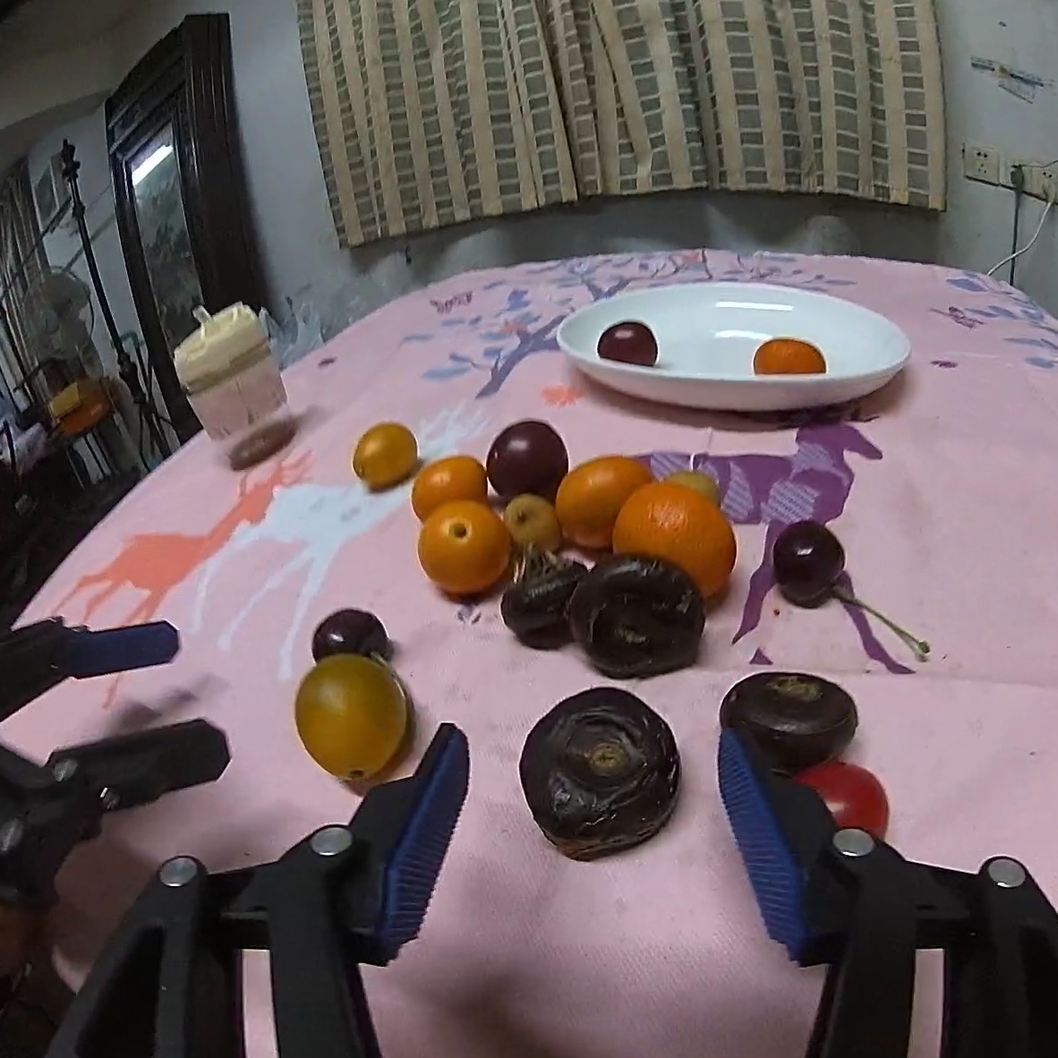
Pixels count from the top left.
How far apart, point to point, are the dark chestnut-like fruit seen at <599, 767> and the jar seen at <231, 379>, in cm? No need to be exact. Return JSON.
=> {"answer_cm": 39}
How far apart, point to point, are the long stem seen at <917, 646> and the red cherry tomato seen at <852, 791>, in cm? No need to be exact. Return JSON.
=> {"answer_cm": 8}
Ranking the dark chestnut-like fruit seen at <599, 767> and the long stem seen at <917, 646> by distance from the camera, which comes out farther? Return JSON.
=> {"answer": "long stem"}
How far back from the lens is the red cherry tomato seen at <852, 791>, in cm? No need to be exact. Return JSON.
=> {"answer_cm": 12}
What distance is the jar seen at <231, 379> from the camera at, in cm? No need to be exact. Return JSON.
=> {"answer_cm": 32}
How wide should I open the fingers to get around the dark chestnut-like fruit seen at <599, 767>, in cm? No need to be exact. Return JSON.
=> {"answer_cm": 4}
